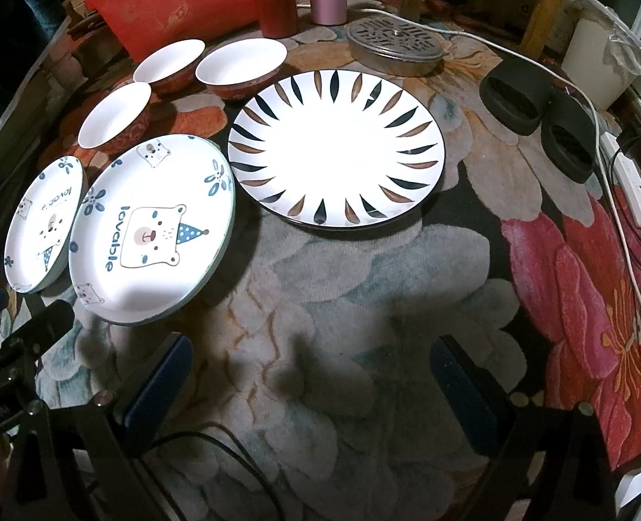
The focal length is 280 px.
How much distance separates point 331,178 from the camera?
9.77 inches

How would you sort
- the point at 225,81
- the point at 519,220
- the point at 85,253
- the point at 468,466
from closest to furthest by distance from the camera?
the point at 468,466 < the point at 85,253 < the point at 519,220 < the point at 225,81

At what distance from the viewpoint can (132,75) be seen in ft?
1.145

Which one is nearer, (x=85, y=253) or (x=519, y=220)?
(x=85, y=253)

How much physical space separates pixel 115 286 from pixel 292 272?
6.65 inches

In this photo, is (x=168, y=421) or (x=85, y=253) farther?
(x=85, y=253)

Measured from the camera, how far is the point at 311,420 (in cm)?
18.7

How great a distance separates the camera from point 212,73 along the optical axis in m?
0.275

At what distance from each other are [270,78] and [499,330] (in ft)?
1.088

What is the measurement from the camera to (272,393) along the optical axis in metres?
0.195

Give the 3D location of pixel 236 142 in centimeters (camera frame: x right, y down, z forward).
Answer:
(-7.7, -10.9, 23.9)

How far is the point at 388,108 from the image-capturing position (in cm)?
26.5

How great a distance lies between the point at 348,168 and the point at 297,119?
0.083 meters

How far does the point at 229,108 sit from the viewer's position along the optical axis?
291 mm

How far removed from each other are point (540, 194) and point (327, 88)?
0.887ft

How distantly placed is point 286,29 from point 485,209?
1.274ft

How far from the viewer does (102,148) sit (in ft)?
0.761

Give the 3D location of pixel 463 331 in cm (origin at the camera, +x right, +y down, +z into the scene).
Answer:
(11.6, 5.7, 20.5)

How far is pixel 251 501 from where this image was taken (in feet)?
0.531

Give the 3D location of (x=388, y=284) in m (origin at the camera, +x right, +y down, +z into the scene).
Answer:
(0.054, 0.019, 0.220)

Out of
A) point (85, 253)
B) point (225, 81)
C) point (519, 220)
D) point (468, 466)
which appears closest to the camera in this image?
point (468, 466)

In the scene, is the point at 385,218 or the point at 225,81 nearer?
the point at 385,218

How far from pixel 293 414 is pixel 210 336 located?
0.089 m
